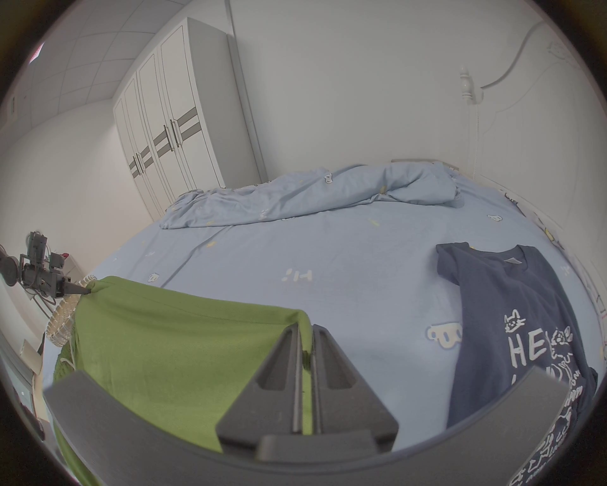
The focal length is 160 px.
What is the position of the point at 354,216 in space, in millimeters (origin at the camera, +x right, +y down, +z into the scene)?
(132, -67, 407)

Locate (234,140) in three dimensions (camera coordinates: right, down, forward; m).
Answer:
(-0.556, -0.824, 1.138)

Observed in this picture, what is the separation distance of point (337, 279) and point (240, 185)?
1.270m

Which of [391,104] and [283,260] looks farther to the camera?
[391,104]

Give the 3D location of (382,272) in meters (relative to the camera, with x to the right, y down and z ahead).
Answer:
(0.122, 0.046, 0.235)

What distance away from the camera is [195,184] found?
1.174 metres

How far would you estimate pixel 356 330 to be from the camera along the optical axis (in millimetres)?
170

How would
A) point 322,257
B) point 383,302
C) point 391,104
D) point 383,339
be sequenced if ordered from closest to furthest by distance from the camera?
1. point 383,339
2. point 383,302
3. point 322,257
4. point 391,104

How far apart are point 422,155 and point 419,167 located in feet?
3.007

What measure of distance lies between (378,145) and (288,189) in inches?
40.15

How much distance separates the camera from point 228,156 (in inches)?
43.18

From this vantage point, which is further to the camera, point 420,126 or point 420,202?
point 420,126

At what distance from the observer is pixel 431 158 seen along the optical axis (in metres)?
0.999

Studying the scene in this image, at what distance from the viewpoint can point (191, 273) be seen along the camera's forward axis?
1.066ft

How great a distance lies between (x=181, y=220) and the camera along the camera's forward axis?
648 millimetres

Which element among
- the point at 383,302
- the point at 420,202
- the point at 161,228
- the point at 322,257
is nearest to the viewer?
the point at 383,302

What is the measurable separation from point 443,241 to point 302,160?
1317 mm

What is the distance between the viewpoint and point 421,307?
0.559ft

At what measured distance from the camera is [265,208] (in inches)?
19.52

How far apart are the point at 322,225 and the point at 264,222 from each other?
18.7cm

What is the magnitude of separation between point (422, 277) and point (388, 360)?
0.450 ft

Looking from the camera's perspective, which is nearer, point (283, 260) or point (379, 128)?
point (283, 260)

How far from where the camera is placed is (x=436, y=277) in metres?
0.200
